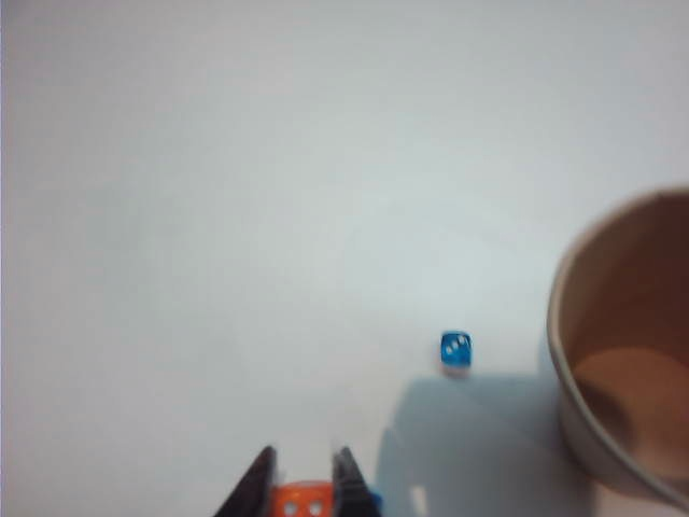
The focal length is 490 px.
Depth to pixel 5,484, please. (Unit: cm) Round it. Approximately 23 cm.
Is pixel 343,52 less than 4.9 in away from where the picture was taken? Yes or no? no
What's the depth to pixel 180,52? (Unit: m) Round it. Roughly 0.35 m from the viewpoint.
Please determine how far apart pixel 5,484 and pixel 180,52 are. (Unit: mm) 282 mm
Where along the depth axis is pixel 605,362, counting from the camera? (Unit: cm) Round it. It's roughly 19 cm from the lens.
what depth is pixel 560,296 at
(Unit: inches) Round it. Somewhere near 4 in.
